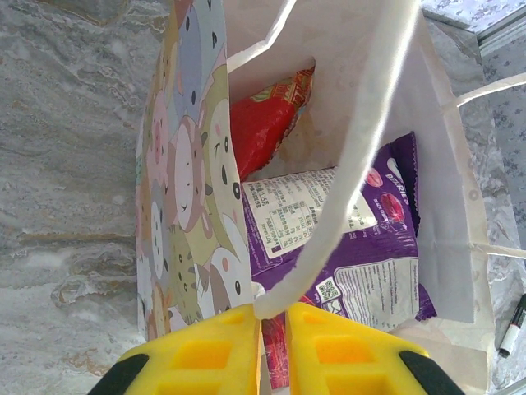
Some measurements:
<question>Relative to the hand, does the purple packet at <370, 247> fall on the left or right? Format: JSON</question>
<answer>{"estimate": "right"}</answer>
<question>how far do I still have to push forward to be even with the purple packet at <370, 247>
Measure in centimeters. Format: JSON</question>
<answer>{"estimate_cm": 7}</answer>
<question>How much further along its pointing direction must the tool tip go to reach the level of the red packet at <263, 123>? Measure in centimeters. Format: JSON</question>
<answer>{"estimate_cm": 14}</answer>
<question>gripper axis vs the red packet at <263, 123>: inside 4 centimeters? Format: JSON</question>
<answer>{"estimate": true}</answer>
